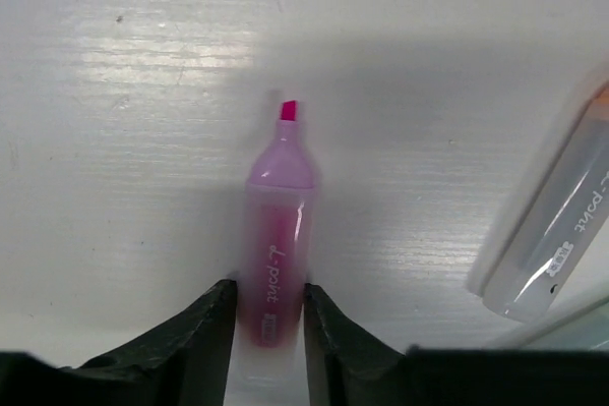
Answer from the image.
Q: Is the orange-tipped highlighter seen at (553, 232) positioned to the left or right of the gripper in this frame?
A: Right
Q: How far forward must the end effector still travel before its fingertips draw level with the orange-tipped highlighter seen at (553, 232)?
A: 0.008m
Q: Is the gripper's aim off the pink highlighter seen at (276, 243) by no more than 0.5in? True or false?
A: False
